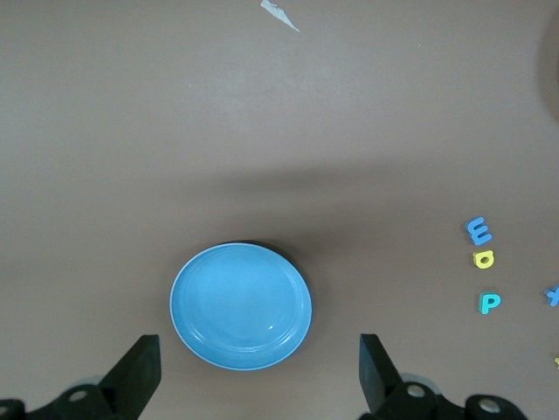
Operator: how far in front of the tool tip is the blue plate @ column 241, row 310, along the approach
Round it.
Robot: 32 cm
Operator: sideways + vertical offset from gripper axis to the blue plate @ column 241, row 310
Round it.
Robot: Left: 5 cm, down: 11 cm
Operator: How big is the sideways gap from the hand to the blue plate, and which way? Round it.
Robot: Left: 5 cm
